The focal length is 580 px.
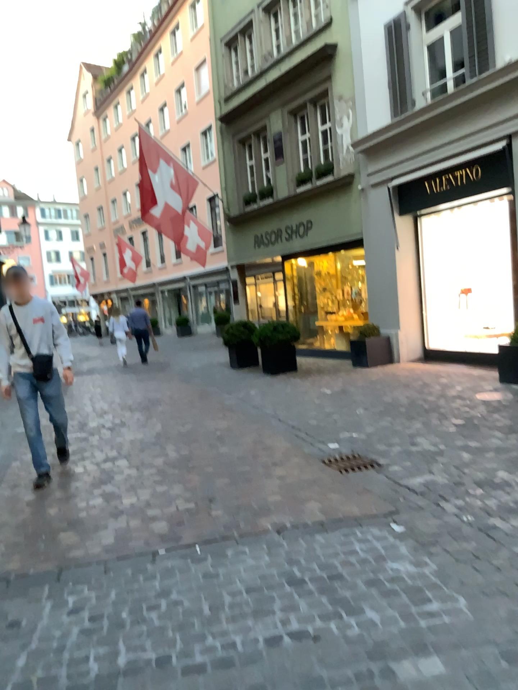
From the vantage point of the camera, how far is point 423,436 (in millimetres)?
4887

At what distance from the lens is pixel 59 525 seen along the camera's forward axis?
11.8ft

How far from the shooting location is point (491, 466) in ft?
13.3

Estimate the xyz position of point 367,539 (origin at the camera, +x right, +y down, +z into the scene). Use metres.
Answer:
(0.57, 1.06, 3.04)

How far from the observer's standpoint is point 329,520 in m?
3.34

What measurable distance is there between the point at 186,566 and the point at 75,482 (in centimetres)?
190

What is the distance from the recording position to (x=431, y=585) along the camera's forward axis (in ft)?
8.27

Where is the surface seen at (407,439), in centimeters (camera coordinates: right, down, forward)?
(126, 86, 486)

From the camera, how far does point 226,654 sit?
2105mm

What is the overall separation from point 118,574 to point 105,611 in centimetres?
36

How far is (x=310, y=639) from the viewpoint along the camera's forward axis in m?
2.17

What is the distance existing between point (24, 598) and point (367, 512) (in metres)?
1.89

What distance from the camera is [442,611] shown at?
2307 millimetres

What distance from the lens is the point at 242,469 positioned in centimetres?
439

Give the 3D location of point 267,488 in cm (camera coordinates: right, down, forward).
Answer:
(6, 103, 395)
